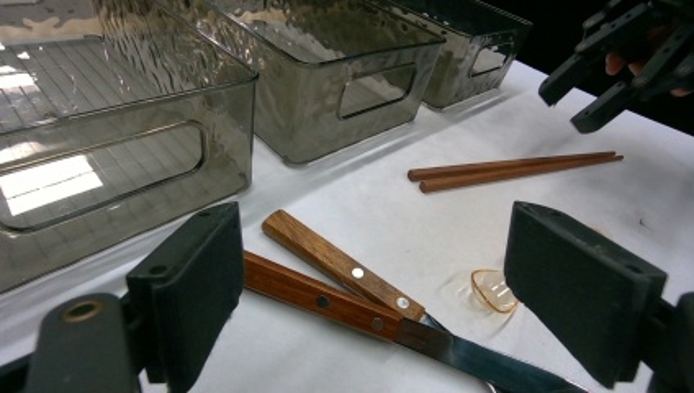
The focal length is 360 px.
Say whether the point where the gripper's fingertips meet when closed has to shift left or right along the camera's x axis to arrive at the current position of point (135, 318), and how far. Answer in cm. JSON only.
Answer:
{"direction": "left", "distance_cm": 4.8}

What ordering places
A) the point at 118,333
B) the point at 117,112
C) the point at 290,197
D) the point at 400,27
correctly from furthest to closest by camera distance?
the point at 400,27 → the point at 290,197 → the point at 117,112 → the point at 118,333

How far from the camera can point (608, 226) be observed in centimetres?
27.4

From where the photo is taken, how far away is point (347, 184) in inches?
9.87

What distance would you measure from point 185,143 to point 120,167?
0.058 meters

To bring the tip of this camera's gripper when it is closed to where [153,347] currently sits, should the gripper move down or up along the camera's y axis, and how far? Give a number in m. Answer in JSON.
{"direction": "down", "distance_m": 0.020}

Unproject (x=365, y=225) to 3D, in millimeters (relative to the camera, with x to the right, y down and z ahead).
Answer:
(12, 18, 225)

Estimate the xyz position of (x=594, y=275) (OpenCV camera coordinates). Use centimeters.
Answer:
(4.9, 1.6, 7.0)

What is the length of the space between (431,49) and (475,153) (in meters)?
0.098

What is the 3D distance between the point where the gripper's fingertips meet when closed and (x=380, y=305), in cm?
7.5

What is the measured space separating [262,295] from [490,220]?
0.166 metres

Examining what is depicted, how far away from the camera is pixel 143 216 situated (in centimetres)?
17.9

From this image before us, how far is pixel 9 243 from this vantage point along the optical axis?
0.138 metres

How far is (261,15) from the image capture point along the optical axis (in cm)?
44.2

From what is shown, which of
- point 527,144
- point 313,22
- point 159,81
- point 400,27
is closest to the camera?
point 159,81

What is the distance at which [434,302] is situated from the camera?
19.2cm

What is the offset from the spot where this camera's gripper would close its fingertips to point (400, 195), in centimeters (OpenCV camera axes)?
(2.8, -0.8, 13.9)

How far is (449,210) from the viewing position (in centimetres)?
25.2

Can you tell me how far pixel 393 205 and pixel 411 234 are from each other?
27mm

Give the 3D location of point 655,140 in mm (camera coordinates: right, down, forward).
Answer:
(373, -69, 425)

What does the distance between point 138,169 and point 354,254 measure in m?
0.125

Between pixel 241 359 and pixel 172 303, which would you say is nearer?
pixel 172 303

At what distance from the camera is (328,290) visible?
16.6 cm

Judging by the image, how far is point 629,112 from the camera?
47.3 centimetres

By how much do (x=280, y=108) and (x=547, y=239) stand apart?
0.612ft

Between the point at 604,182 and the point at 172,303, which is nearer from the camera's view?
the point at 172,303

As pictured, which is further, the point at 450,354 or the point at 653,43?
the point at 653,43
